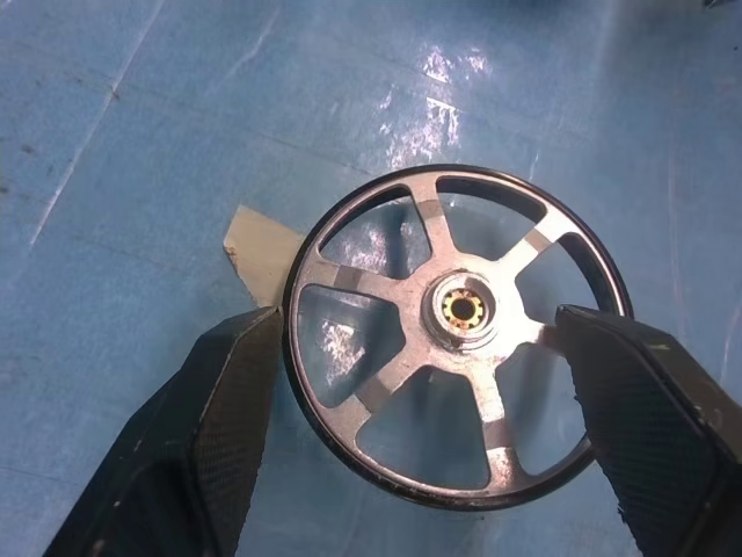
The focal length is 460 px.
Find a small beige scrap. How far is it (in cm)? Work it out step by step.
Position in the image: (262, 250)
Edge pixels: (246, 287), (271, 219)
Span in pixels = sqrt((271 - 246)^2 + (287 - 219)^2) = 72 px
Physical span: about 2.1 cm
Distance = focal length * physical span / span in pixels = 460 * 2.1 / 72 = 13.4 cm
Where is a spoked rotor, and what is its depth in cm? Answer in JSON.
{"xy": [458, 347], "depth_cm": 10.7}
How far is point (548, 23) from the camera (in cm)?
16.4
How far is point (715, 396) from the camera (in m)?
0.07
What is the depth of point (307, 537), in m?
0.12
